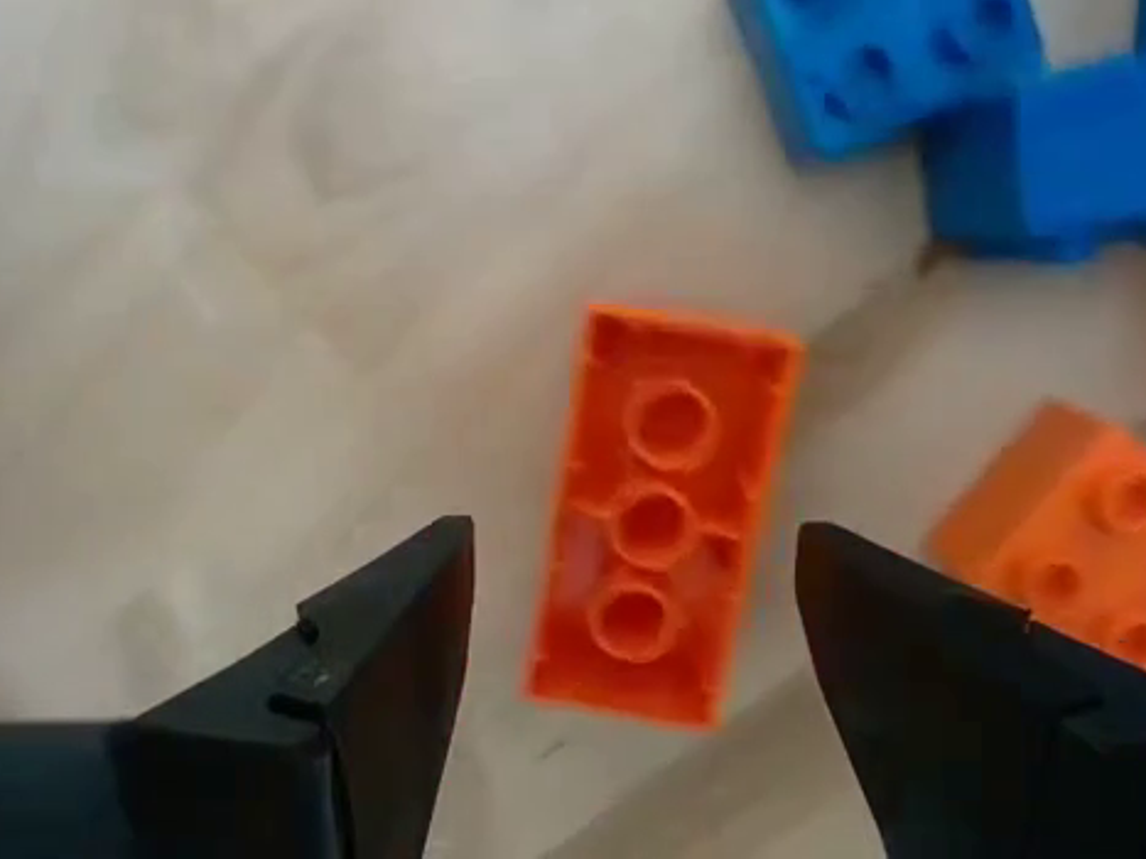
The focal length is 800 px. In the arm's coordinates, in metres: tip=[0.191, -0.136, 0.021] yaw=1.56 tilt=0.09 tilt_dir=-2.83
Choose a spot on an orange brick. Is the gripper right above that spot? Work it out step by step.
Orange brick: pixel (661, 509)
Spot straight below the gripper: (626, 540)
Gap right in the image ≈ 0.006 m
Gap up in the image ≈ 0.004 m
Image right, in the arm's axes = (cos(yaw), sin(yaw)) = (cos(1.56), sin(1.56)) = (0.011, 1.000)
Image up, in the arm's axes = (-sin(yaw), cos(yaw)) = (-1.000, 0.011)
Move = gap right × image right + gap up × image up = 0.006 × (0.011, 1.000) + 0.004 × (-1.000, 0.011) = (-0.004, 0.006) m
Goal = tip + move = (0.191, -0.136) + (-0.004, 0.006) = (0.187, -0.130) m
Distance to move = √((-0.004)² + 0.006²) = 0.007 m
Lined up (within 0.02 m)? 0.007 < 0.02, so yes
